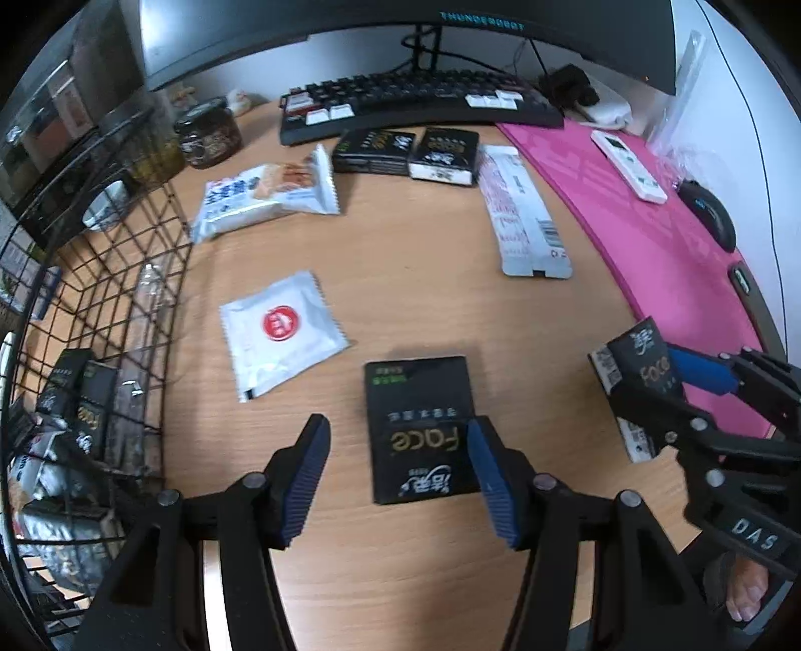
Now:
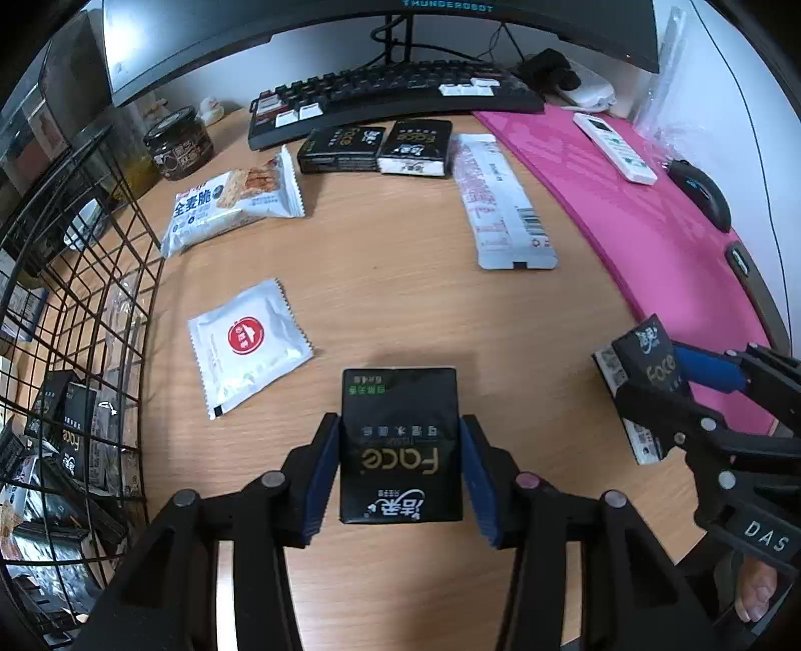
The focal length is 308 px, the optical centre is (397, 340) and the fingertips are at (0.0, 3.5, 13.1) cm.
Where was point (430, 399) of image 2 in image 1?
[447, 385]
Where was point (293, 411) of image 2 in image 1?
[325, 397]
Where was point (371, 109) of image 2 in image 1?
[401, 114]
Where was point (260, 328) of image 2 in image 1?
[296, 317]
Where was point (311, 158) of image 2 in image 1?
[345, 159]
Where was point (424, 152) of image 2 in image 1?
[453, 161]
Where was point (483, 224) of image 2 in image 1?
[507, 233]
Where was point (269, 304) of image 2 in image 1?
[304, 295]
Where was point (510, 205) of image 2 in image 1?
[532, 217]
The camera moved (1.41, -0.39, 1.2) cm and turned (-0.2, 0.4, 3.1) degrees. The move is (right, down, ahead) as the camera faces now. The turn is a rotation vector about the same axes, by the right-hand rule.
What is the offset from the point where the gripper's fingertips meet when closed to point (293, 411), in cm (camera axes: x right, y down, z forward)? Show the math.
Same point in image 1: (325, 397)
Lens distortion: too large to triangulate
Depth ≈ 13.8 cm
Right of the camera ≈ -5.0 cm
Down from the camera ≈ 3.4 cm
Offset = (right, down, depth) - fingertips = (-5.0, 3.4, 13.8) - (0.0, 3.5, 13.1) = (-5.0, -0.1, 0.7) cm
If I closed now, would that point be between the fingertips? maybe
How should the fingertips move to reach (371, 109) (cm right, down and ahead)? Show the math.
Same point in image 1: (401, 114)
Lens distortion: too large to triangulate
Depth ≈ 22.8 cm
Right of the camera ≈ -2.4 cm
Down from the camera ≈ -21.6 cm
Offset = (right, down, depth) - fingertips = (-2.4, -21.6, 22.8) - (0.0, 3.5, 13.1) = (-2.4, -25.1, 9.7) cm
If I closed now, would that point be between the fingertips? no
